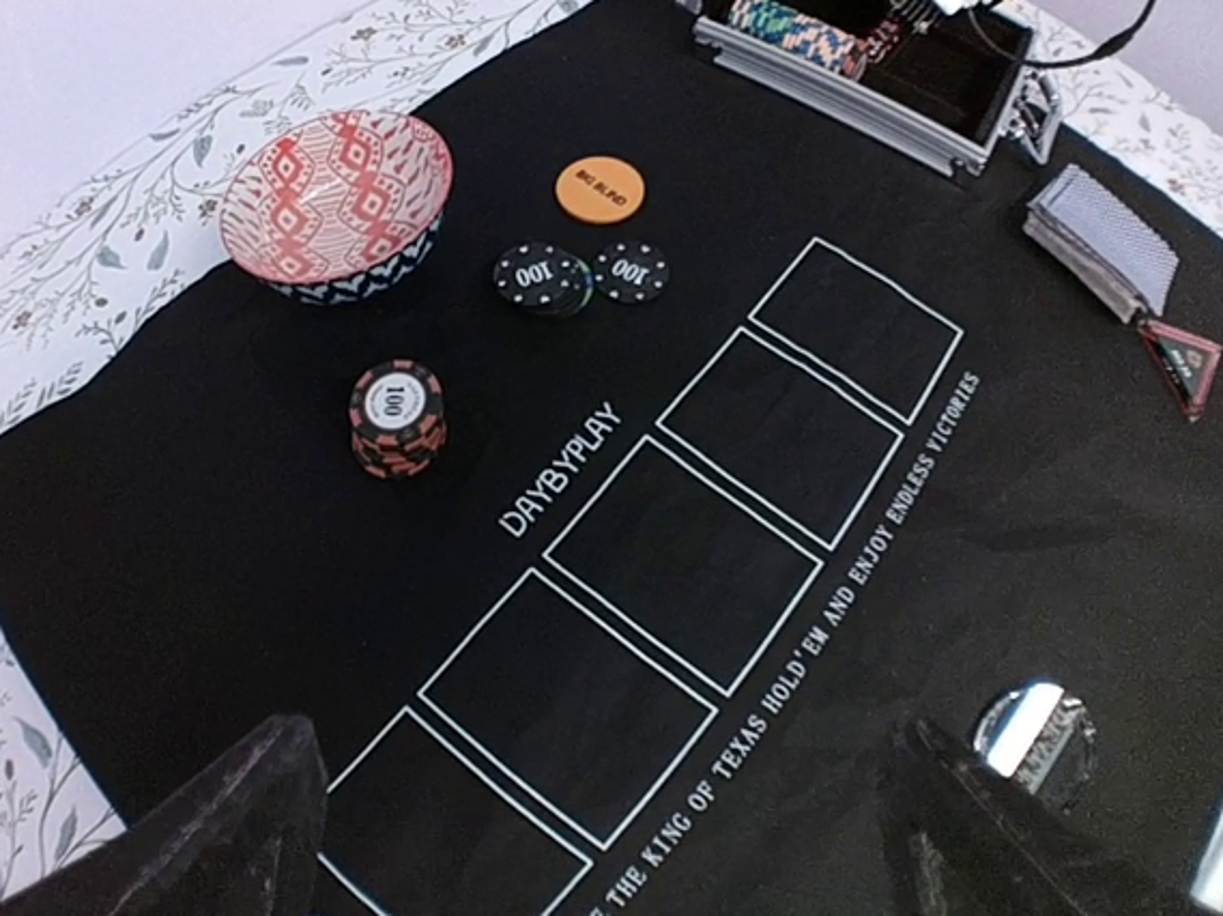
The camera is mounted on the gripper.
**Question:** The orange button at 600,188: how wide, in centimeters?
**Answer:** Roughly 4.8 centimeters

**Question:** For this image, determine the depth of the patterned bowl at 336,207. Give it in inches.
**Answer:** Roughly 14.8 inches

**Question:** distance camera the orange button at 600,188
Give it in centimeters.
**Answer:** Roughly 39.4 centimeters

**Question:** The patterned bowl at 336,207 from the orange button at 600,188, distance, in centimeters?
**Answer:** Roughly 14.6 centimeters

